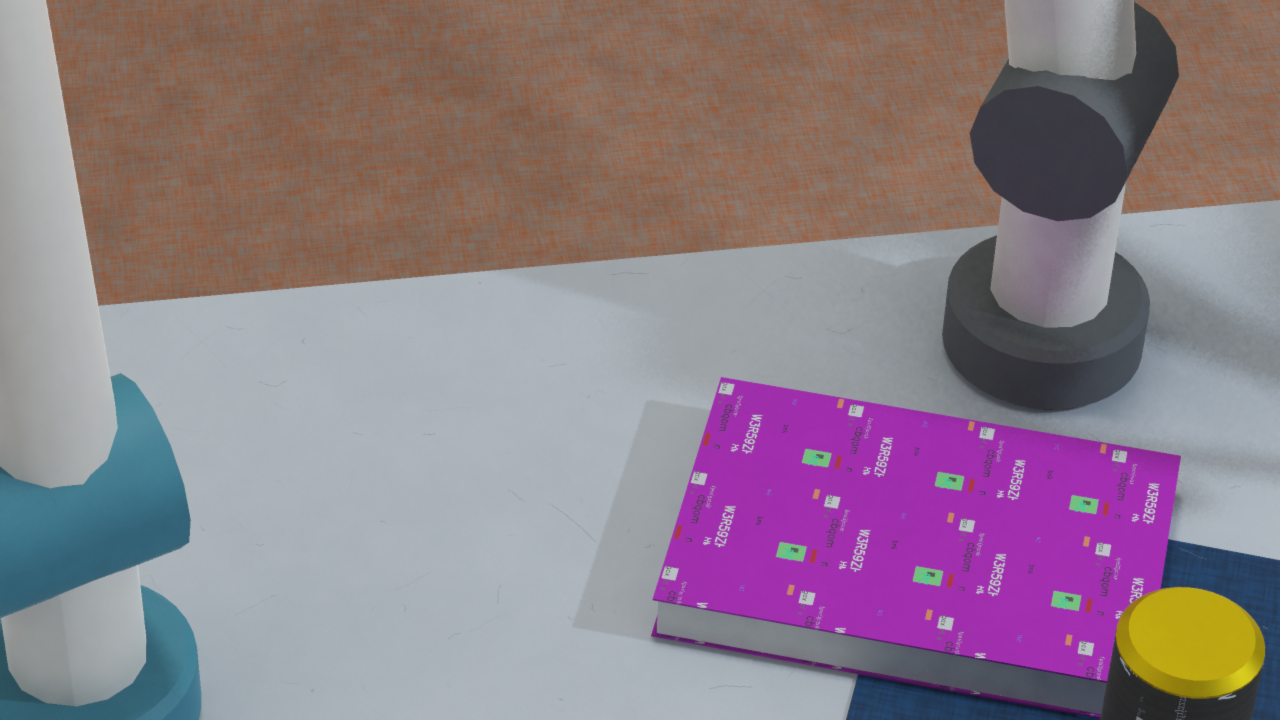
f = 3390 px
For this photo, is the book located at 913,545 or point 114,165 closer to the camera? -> Going with the book located at 913,545.
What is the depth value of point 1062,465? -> That's 143cm.
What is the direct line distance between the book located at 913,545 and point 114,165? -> Somewhere around 138cm.
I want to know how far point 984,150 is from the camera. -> About 141cm from the camera.
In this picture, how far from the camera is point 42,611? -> The depth is 127cm.
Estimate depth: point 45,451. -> That's 122cm.
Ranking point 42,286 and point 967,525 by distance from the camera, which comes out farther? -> Point 967,525 is the more distant one.
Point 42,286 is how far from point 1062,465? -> Close to 46cm.
